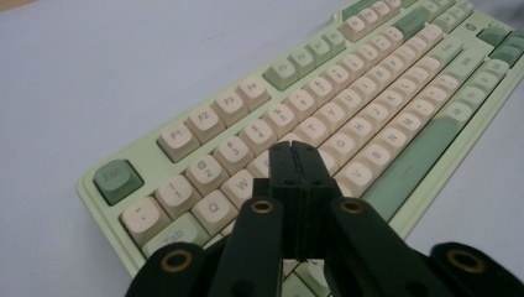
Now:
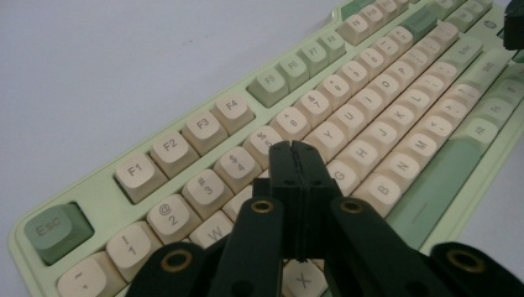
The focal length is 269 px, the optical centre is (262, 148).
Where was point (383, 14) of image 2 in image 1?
[378, 16]
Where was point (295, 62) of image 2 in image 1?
[304, 54]
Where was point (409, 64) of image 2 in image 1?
[400, 58]
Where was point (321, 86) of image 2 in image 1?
[326, 73]
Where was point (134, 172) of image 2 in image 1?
[175, 136]
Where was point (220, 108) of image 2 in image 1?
[243, 89]
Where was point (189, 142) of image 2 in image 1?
[218, 115]
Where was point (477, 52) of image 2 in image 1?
[458, 50]
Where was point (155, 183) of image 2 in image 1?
[192, 146]
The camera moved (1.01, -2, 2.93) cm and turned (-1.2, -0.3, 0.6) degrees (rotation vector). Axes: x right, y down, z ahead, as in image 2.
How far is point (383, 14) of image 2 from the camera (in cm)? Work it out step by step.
Match in image 1: (378, 16)
Lens distortion: small
With the camera's turn undone = (378, 16) rotated by (1.2, 0.3, -0.6) degrees = (379, 7)
Shift in y = 7 - 14 = -7 px, too small to triangulate
Estimated depth ~ 19.8 cm
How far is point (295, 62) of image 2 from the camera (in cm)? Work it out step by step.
Match in image 1: (304, 54)
Lens distortion: small
With the camera's turn undone = (304, 54) rotated by (1.2, 0.3, -0.6) degrees = (305, 47)
Shift in y = 47 - 62 = -15 px
Pixels from centre = 47 - 148 = -101 px
Depth = (focal length * move down - pixels from centre * move ahead) / shift = (269 * (-2) - (-101) * 2.93) / (-15) = (-538 - (-295.93)) / (-15) = -242.07 / (-15) = 16.1 cm
